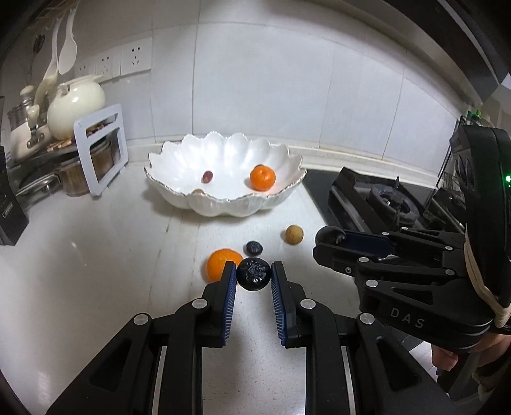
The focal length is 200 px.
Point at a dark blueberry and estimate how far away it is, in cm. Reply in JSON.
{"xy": [254, 275], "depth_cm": 11.7}
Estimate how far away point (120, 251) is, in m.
0.231
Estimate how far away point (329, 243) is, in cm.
15.6
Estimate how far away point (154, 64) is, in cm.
31.5
